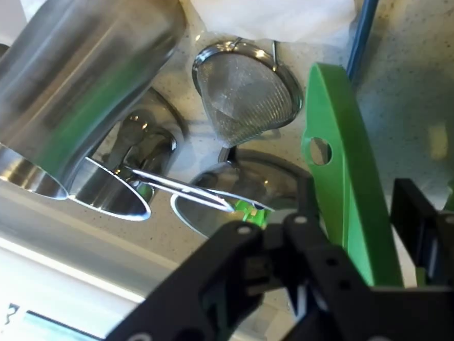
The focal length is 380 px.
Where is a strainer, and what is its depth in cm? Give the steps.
Position in the image: (247, 86)
Endpoints: (228, 41), (265, 130)
Apparent size = sqrt((265 - 228)^2 + (130 - 41)^2) = 96 px
Real size ≈ 7.4 cm
Distance = focal length * real size / apparent size = 380 * 7.4 / 96 = 29.3 cm
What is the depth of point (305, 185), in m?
0.16
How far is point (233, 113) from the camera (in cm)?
29.5
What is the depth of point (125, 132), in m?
0.36
